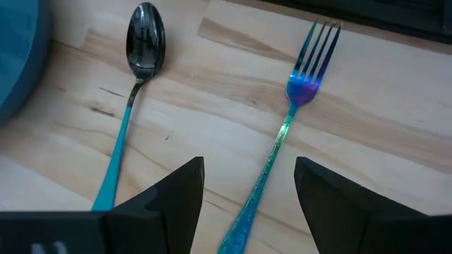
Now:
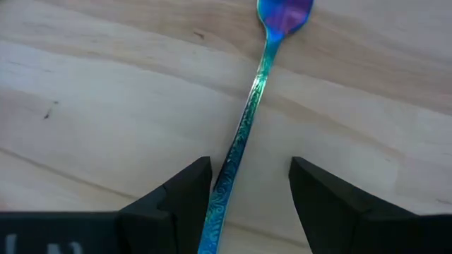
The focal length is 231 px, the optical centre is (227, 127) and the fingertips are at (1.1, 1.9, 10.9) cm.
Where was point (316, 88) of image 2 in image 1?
[318, 135]
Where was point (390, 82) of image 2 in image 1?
[366, 136]
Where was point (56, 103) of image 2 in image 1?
[172, 131]
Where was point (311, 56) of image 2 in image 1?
[315, 117]
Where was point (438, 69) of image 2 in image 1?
[397, 131]
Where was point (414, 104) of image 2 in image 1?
[383, 151]
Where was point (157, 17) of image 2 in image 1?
[230, 91]
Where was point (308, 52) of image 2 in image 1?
[314, 114]
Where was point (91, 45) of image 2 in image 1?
[195, 103]
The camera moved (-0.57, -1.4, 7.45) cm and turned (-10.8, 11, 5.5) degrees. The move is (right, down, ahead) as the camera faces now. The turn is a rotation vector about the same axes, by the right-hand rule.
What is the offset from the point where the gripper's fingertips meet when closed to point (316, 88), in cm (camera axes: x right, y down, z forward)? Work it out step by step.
Same point in image 1: (318, 135)
Lens distortion: small
Without the rotation = (318, 135) rotated by (10.8, -11, -5.5) degrees = (269, 85)
Disparity in x = 269 - 316 = -47 px
Pixels from centre = 269 - 227 = 42 px
Depth = (focal length * move right - pixels from centre * move ahead) / disparity = (231 * (-0.57) - 42 * 7.45) / (-47) = (-131.67 - 312.9) / (-47) = -444.57 / (-47) = 9.5 cm
Right of the camera = (x - centre x) * depth / focal length = (316 - 227) * 9.5 / 231 = 3.7 cm
Down from the camera = (y - centre y) * depth / focal length = (88 - 127) * 9.5 / 231 = -1.6 cm
From the fingertips = (right, down, depth) - fingertips = (3.7, -1.6, 9.5) - (1.1, 1.9, 10.9) = (2.6, -3.5, -1.4) cm
Would closing now pinch that exact spot? no
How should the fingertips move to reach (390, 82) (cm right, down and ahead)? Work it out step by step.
Same point in image 1: (366, 136)
Lens distortion: small
Without the rotation = (366, 136) rotated by (10.8, -11, -5.5) degrees = (311, 83)
Disparity in x = 311 - 390 = -79 px
Pixels from centre = 311 - 227 = 84 px
Depth = (focal length * move right - pixels from centre * move ahead) / disparity = (231 * (-0.57) - 84 * 7.45) / (-79) = (-131.67 - 625.8) / (-79) = -757.47 / (-79) = 9.6 cm
Right of the camera = (x - centre x) * depth / focal length = (390 - 227) * 9.6 / 231 = 6.8 cm
Down from the camera = (y - centre y) * depth / focal length = (82 - 127) * 9.6 / 231 = -1.9 cm
From the fingertips = (right, down, depth) - fingertips = (6.8, -1.9, 9.6) - (1.1, 1.9, 10.9) = (5.7, -3.8, -1.3) cm
Would closing now pinch that exact spot? no
